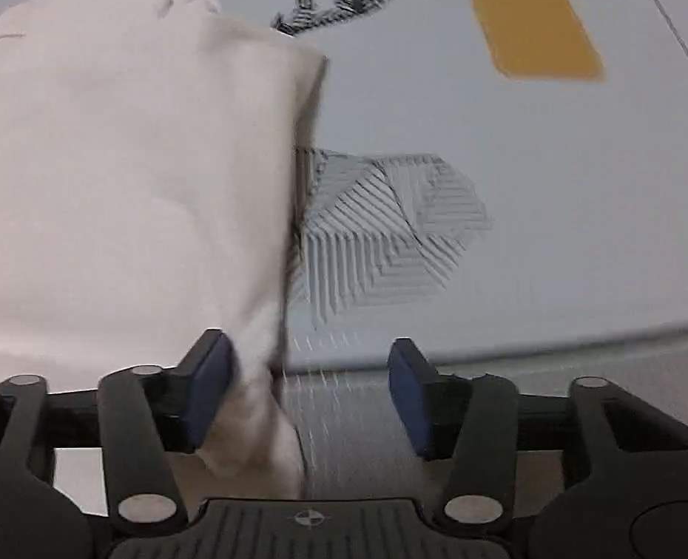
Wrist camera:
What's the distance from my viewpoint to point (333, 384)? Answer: 16.9cm.
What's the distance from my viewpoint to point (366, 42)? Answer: 22.8cm.
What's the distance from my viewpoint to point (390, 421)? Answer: 16.5cm.
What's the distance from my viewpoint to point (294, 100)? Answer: 20.4cm.
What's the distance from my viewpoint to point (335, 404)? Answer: 16.7cm.
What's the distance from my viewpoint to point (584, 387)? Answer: 9.1cm.
